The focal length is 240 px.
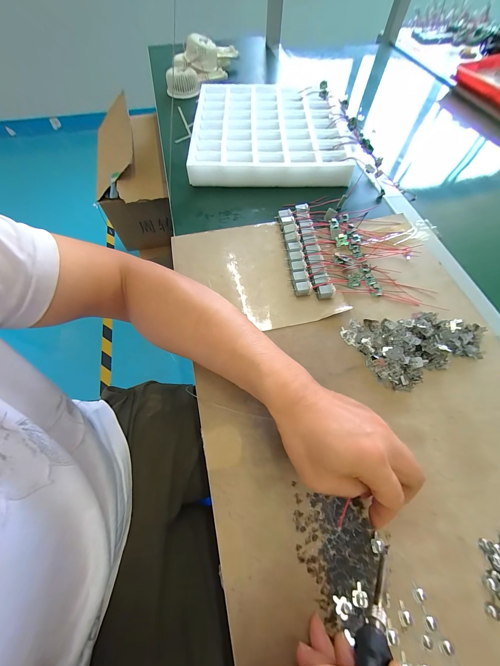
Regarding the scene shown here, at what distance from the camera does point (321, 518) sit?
0.781ft

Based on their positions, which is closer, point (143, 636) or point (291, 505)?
point (291, 505)

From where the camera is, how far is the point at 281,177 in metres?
0.454

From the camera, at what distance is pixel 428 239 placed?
1.335 feet

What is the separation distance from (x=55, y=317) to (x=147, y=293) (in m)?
0.101

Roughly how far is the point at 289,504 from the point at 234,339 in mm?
176

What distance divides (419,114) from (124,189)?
1273 mm

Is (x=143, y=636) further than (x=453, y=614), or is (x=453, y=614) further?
(x=143, y=636)

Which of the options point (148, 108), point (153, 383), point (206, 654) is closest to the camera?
point (206, 654)

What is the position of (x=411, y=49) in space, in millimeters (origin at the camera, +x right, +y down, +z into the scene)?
(569, -998, 843)

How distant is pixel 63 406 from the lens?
0.898 feet

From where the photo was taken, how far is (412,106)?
1016 millimetres

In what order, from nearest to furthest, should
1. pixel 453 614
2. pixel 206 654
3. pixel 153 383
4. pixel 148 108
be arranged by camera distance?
1. pixel 453 614
2. pixel 206 654
3. pixel 153 383
4. pixel 148 108

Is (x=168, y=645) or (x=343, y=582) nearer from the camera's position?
(x=343, y=582)

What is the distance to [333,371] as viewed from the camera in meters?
0.306

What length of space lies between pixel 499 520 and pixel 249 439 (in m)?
0.257

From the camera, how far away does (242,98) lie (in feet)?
1.752

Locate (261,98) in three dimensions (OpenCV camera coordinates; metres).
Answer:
(0.025, -0.526, 0.536)

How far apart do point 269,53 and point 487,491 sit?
118.0 cm

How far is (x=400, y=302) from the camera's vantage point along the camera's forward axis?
34.9cm

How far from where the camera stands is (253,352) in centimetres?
23.5

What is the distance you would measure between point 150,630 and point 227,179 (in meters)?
0.718

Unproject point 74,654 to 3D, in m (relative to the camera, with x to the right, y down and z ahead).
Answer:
(-0.184, 0.338, 0.252)
